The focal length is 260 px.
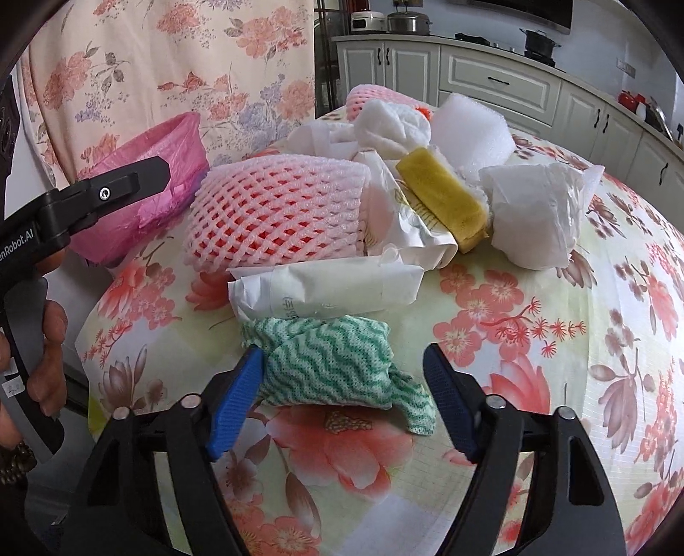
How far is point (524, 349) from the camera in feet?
0.40

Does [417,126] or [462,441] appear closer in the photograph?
[462,441]

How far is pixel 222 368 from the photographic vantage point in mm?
135

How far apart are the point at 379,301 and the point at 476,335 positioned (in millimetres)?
62

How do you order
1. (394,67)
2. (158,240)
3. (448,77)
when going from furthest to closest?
(394,67)
(448,77)
(158,240)

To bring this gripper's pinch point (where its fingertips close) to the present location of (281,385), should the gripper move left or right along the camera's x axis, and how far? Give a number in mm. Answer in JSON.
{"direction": "left", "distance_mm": 29}

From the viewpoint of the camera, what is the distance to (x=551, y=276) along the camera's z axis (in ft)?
0.48

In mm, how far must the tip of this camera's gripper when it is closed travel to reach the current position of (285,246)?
64

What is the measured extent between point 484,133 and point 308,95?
0.61 metres

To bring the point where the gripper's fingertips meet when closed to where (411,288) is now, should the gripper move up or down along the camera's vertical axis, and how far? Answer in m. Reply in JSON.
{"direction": "up", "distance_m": 0.034}

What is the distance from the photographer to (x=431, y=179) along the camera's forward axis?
0.14m

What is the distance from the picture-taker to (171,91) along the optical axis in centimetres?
31.4

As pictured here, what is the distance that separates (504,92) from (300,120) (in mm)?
1269

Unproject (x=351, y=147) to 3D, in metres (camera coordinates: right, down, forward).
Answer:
(0.006, -0.099, 0.176)

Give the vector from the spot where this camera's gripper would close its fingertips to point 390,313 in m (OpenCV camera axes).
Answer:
(0.025, -0.019, 0.017)

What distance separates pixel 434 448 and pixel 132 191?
183mm

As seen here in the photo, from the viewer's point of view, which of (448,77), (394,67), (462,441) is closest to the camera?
(462,441)

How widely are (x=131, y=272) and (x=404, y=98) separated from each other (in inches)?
13.08

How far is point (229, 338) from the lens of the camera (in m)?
0.15

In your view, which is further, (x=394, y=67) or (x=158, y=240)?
(x=394, y=67)

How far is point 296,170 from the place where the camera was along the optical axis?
5.43 inches

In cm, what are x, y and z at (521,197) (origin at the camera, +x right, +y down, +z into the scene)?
(11.0, -5.2, 12.9)

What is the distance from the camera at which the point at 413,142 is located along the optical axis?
0.501 feet

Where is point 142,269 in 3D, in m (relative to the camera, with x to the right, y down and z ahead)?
(-0.189, -0.013, 0.195)

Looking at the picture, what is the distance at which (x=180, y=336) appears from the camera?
0.15 meters

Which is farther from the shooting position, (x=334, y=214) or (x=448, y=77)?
(x=448, y=77)
